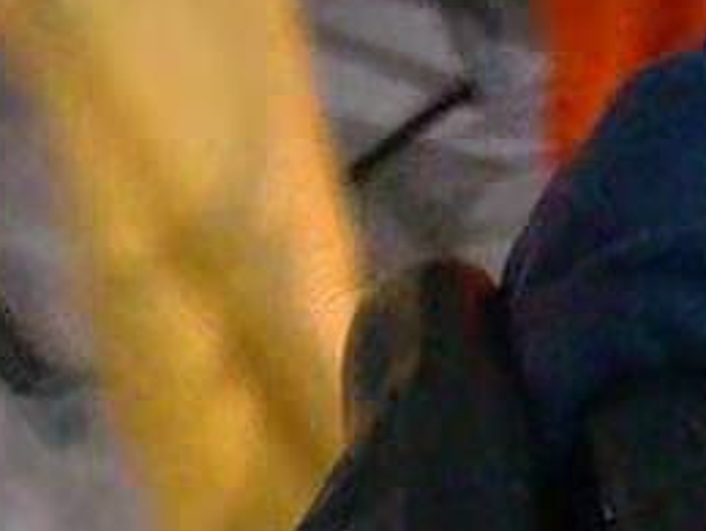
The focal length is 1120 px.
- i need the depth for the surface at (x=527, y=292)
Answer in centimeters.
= 8
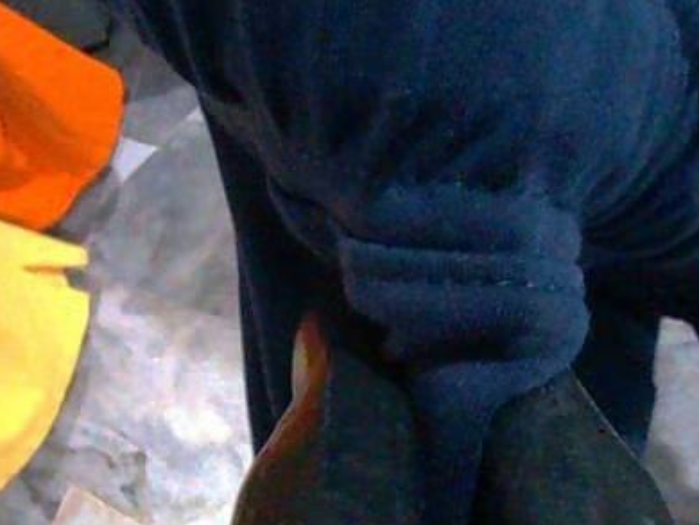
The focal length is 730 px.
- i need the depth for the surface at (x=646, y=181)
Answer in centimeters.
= 8
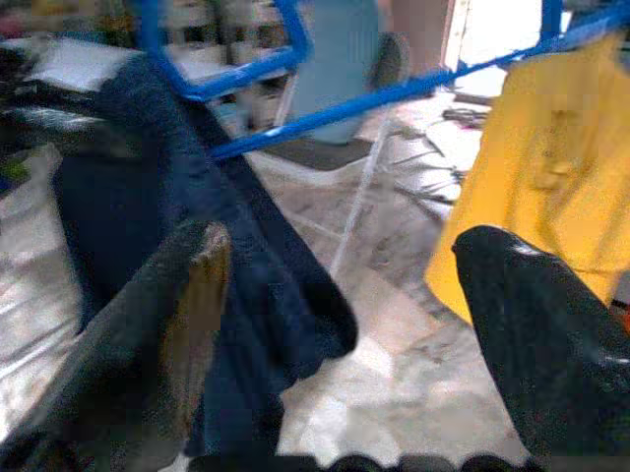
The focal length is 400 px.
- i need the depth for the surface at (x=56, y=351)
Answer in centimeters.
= 107
